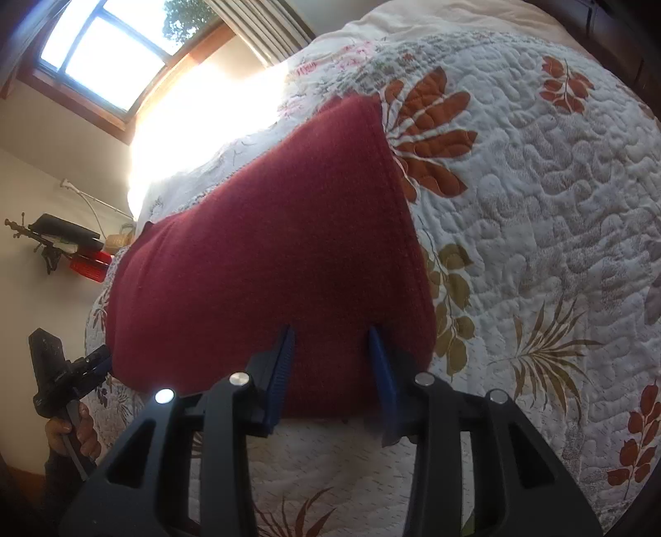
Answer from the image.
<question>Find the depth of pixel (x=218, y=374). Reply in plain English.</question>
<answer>Seen from the camera, pixel (x=218, y=374) lies at a depth of 14.7 cm.</answer>
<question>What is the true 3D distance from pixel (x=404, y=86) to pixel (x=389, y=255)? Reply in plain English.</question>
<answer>The distance from pixel (x=404, y=86) to pixel (x=389, y=255) is 18.9 cm.</answer>
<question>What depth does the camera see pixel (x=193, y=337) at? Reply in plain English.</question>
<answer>From where the picture was taken, pixel (x=193, y=337) is about 15.6 cm away.</answer>
